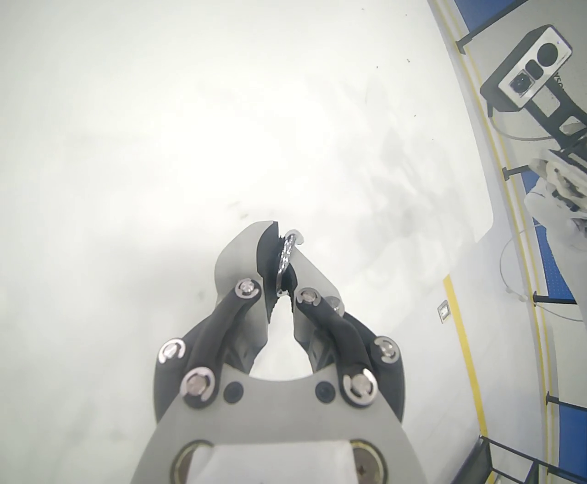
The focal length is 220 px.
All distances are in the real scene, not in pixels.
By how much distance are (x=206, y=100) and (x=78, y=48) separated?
99 mm

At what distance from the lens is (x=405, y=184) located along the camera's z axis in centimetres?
31.8

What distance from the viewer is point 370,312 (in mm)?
266

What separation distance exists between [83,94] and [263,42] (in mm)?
176

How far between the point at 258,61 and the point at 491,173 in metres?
2.948

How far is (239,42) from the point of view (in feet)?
0.680

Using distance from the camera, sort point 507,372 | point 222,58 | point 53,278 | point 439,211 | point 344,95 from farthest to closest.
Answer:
1. point 507,372
2. point 439,211
3. point 344,95
4. point 222,58
5. point 53,278

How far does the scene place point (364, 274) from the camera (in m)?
0.264

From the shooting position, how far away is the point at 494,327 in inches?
69.96

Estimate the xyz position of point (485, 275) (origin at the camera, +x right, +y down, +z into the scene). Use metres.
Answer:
(1.718, 0.285, 1.787)

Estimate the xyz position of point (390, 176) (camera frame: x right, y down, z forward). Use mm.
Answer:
(146, -91, 301)

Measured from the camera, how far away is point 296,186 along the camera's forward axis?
0.225 metres

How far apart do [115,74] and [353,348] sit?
0.239m

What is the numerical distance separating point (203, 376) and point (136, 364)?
131 millimetres

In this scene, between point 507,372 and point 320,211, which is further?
point 507,372

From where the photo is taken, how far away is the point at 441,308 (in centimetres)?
143.4

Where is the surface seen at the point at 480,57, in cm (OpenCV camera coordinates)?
(194.5, -183.0, 194.4)

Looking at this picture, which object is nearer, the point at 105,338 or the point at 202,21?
the point at 105,338

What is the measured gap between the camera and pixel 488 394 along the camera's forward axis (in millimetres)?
1612

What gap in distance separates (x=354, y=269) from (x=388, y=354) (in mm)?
188

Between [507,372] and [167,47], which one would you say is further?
[507,372]

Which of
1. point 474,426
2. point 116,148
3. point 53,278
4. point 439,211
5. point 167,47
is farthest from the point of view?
point 474,426

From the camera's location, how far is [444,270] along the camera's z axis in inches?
14.08
